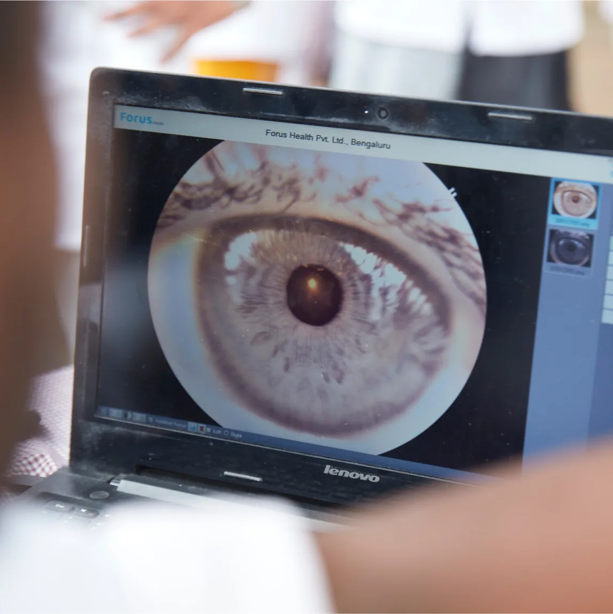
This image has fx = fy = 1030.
Query: How far from the spot at (487, 515) is the orange container seen at (237, 69)?
Result: The actual distance between the orange container seen at (237, 69) and the spot at (487, 515) is close to 98.6 centimetres.
Query: which is nearer, the orange container seen at (237, 69) or the spot at (415, 393)
Result: Out of the orange container seen at (237, 69) and the spot at (415, 393), closest to the camera is the spot at (415, 393).
Query: How far away does the spot at (135, 85) sit from the point where this was shot?
Result: From the viewpoint of this photo, the spot at (135, 85) is 96.9 centimetres away.
Query: If I'm looking through this camera, how far away is the spot at (487, 515)?
Result: The photo places the spot at (487, 515) at a depth of 78.3 centimetres.
Query: Checking: how far is the spot at (302, 435) from my camera right now?
Result: The distance between the camera and the spot at (302, 435) comes out to 97.5 centimetres.
Query: How far does the spot at (135, 85) sit from the spot at (415, 393)?
Result: The spot at (415, 393) and the spot at (135, 85) are 38.9 centimetres apart.
